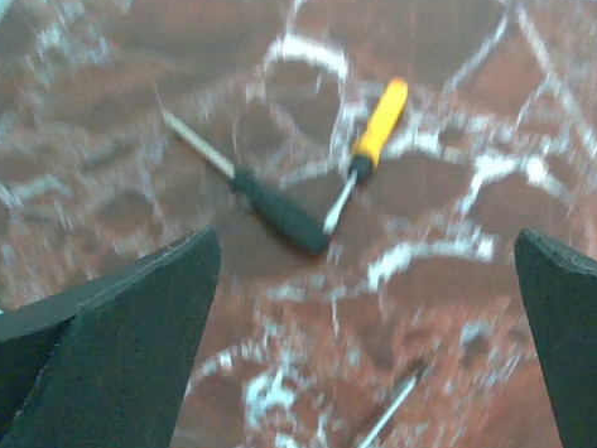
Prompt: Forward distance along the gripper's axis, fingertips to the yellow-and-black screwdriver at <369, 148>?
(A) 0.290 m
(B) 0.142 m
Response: B

